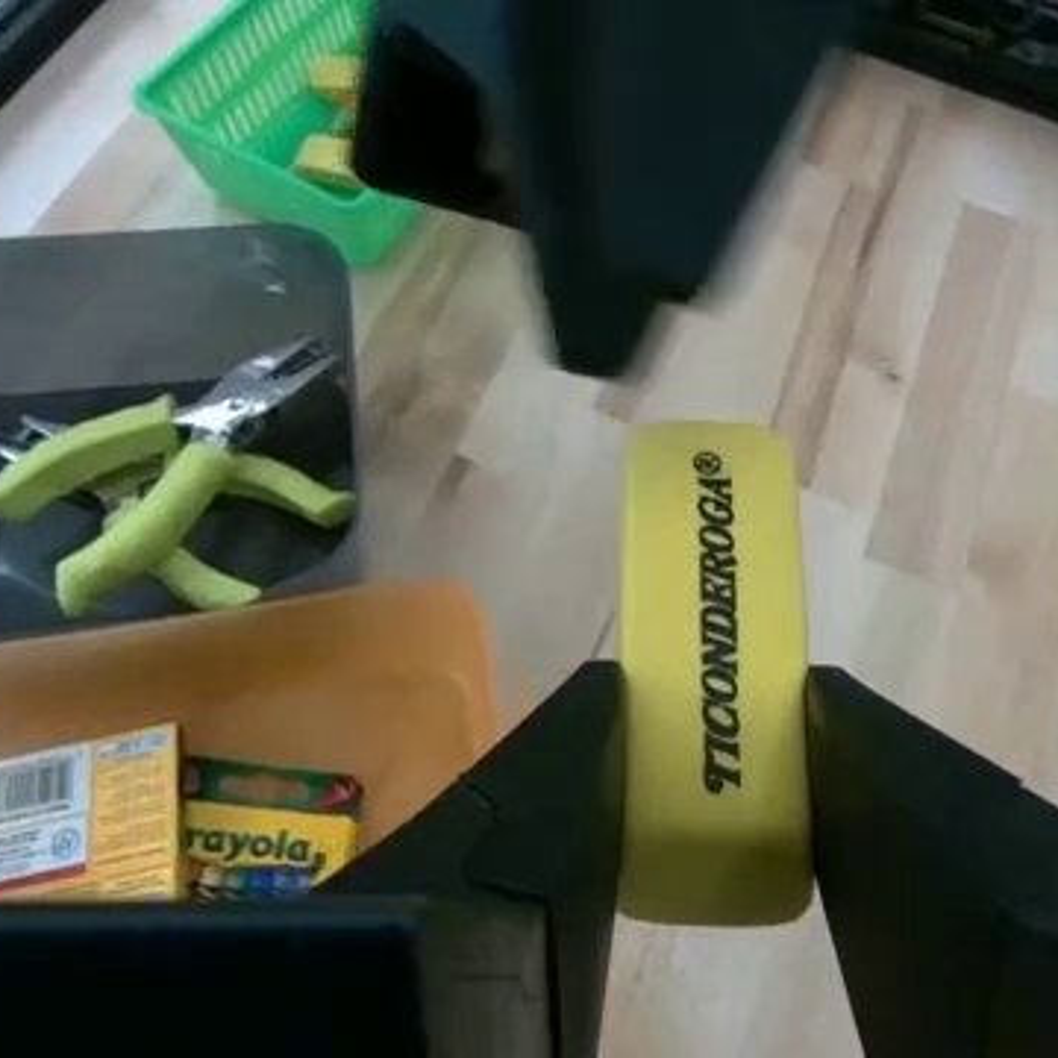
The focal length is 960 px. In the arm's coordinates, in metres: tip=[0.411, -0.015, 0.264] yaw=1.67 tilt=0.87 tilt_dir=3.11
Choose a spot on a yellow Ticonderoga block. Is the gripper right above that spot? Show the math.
Yellow Ticonderoga block: pixel (715, 841)
Spot straight below the gripper: (710, 707)
Gap right in the picture ≈ -0.003 m
Gap up in the picture ≈ -0.018 m
Picture right, in the arm's axes = (cos(yaw), sin(yaw)) = (cos(1.67), sin(1.67)) = (-0.099, 0.995)
Picture up, in the arm's axes = (-sin(yaw), cos(yaw)) = (-0.995, -0.099)
Move = gap right · picture right + gap up · picture up = -0.003 · (-0.099, 0.995) + (-0.018) · (-0.995, -0.099) = (0.018, -0.001) m
Goal = tip + move = (0.411, -0.015) + (0.018, -0.001) = (0.429, -0.016) m
Length of the move = √(0.018² + (-0.001)²) = 0.018 m
Lined up (within 0.02 m)? 0.018 < 0.02, so yes
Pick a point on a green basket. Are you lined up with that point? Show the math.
Green basket: pixel (233, 101)
Spot straight below the gripper: (710, 707)
Gap right in the picture ≈ -0.156 m
Gap up in the picture ≈ 0.341 m
Picture right, in the arm's axes = (cos(yaw), sin(yaw)) = (cos(1.67), sin(1.67)) = (-0.099, 0.995)
Picture up, in the arm's axes = (-sin(yaw), cos(yaw)) = (-0.995, -0.099)
Move = gap right · picture right + gap up · picture up = -0.156 · (-0.099, 0.995) + 0.341 · (-0.995, -0.099) = (-0.324, -0.189) m
Goal = tip + move = (0.411, -0.015) + (-0.324, -0.189) = (0.087, -0.204) m
Length of the move = √((-0.324)² + (-0.189)²) = 0.375 m
Lined up (within 0.02 m)? 0.375 ≥ 0.02, so no
